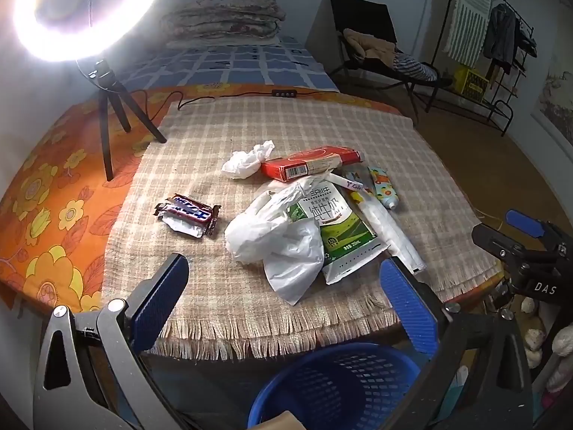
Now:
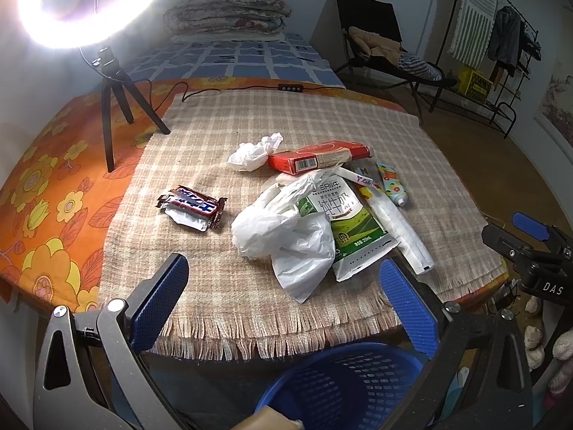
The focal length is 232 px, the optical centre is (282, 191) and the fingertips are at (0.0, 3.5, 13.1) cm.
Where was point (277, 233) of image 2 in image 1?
[268, 239]
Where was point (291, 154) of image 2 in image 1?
[283, 162]
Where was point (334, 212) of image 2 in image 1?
[324, 217]
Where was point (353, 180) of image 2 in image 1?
[343, 185]
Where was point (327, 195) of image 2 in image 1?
[317, 200]
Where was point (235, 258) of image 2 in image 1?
[229, 263]
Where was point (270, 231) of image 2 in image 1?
[261, 237]
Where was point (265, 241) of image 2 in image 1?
[257, 247]
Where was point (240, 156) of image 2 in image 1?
[233, 164]
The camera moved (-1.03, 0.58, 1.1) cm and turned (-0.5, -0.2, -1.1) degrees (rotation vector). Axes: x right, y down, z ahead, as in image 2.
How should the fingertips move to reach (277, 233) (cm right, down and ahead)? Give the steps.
Match in image 1: (268, 239)
Lens distortion: small
Without the rotation = (268, 239) rotated by (0.5, 0.2, 1.1) degrees = (268, 237)
Parallax in x = 268 - 277 = -9 px, too small to triangulate
Depth ≈ 22.5 cm
Right of the camera = (x - centre x) × depth / focal length = (277 - 282) × 22.5 / 232 = -0.5 cm
Down from the camera = (y - centre y) × depth / focal length = (233 - 191) × 22.5 / 232 = 4.1 cm
Offset = (right, down, depth) - fingertips = (-0.5, 4.1, 22.5) - (0.0, 3.5, 13.1) = (-0.5, 0.6, 9.4) cm
Is that point where the fingertips would close? no
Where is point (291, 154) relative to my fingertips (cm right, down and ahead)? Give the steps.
Match in image 1: (283, 162)
Lens distortion: small
Without the rotation = (283, 162) rotated by (0.5, 0.2, 1.1) degrees = (284, 160)
Parallax in x = 284 - 291 = -7 px, too small to triangulate
Depth ≈ 31.0 cm
Right of the camera = (x - centre x) × depth / focal length = (291 - 282) × 31.0 / 232 = 1.2 cm
Down from the camera = (y - centre y) × depth / focal length = (154 - 191) × 31.0 / 232 = -4.9 cm
Offset = (right, down, depth) - fingertips = (1.2, -4.9, 31.0) - (0.0, 3.5, 13.1) = (1.2, -8.4, 17.9) cm
Is that point where the fingertips would close? no
